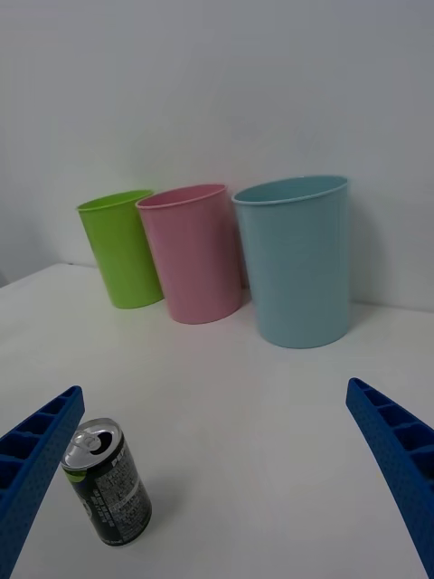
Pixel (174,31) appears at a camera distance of 0.58 m.
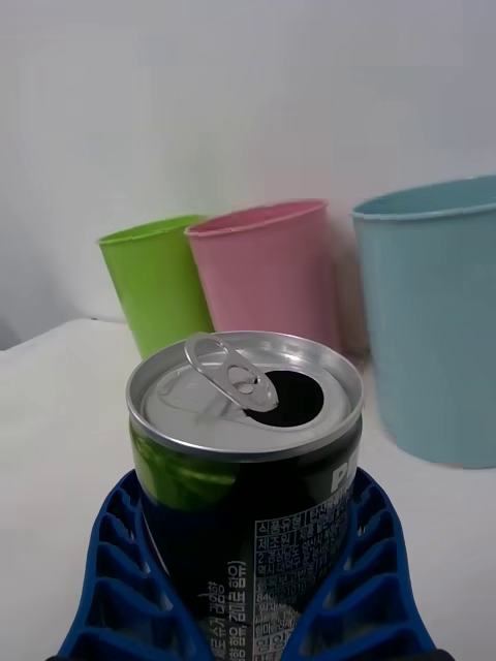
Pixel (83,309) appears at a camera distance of 1.01 m.
